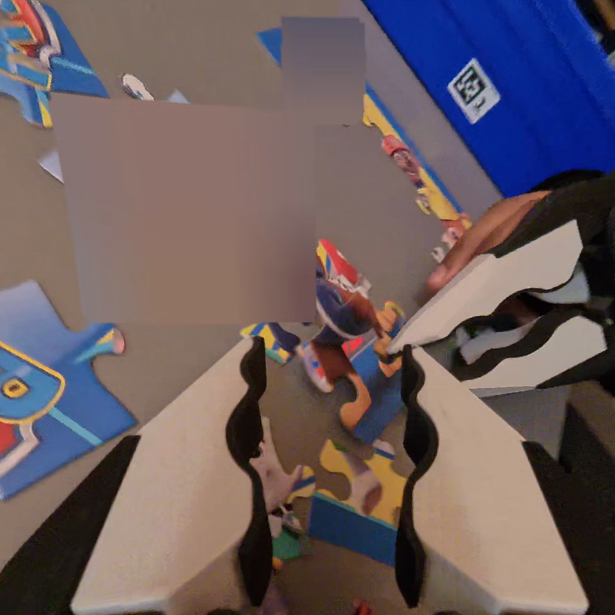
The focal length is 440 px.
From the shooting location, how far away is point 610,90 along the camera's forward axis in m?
0.52

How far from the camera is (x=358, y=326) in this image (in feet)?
0.68

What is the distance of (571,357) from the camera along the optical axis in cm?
20.5

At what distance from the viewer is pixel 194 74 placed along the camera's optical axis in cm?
25.9

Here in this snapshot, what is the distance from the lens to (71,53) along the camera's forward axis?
0.715ft

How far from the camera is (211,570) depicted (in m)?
0.06

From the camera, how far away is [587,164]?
393 mm

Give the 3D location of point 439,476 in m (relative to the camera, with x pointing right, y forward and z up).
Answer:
(0.026, 0.077, -0.033)

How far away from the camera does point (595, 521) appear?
0.213 feet

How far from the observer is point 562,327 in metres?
0.20

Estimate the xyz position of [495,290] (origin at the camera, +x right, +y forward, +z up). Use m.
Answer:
(0.087, 0.197, 0.005)
